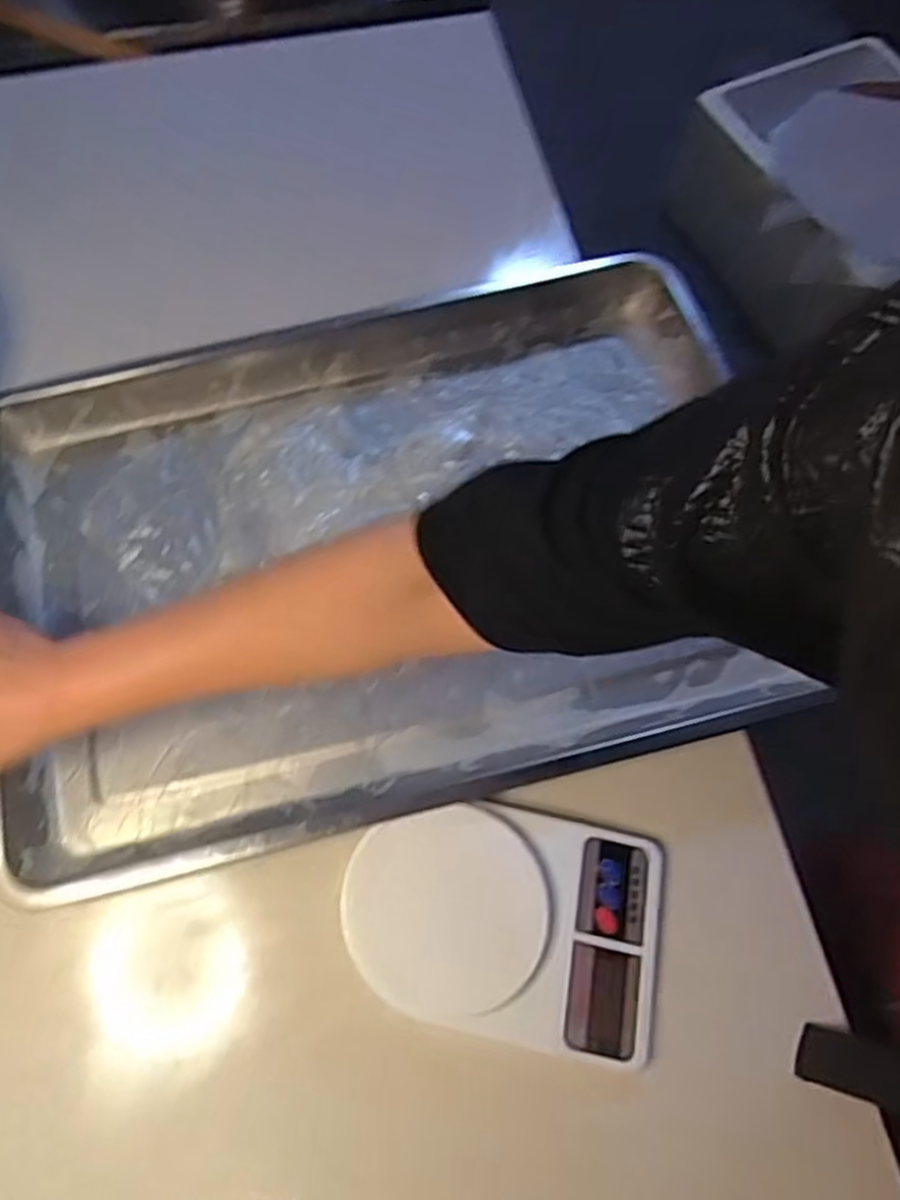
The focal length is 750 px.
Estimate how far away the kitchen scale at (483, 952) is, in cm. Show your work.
Edges: (340, 931), (660, 931)
Physical size: about 20.1 cm
Apparent size = 660 - 340 = 320 px
Depth = focal length * physical size / apparent size = 750 * 20.1 / 320 = 47.1 cm
